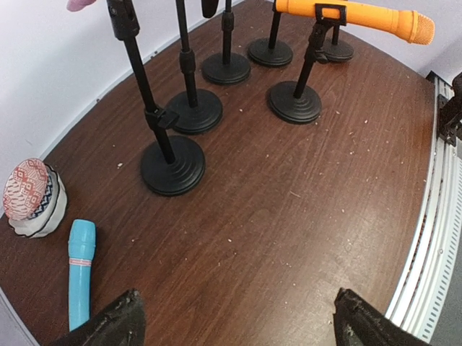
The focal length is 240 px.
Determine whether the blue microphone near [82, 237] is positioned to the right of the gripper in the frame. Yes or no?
No.
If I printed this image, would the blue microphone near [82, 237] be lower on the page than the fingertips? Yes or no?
No.
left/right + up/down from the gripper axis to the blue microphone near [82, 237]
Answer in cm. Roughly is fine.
Move 24 cm to the left and 12 cm down.
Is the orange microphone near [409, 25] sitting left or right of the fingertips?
Pretty sure it's right.
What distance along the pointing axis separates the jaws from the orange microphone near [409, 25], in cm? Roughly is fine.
Looks like 22 cm.
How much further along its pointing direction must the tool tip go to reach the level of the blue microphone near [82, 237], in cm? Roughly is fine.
About 18 cm along the axis.
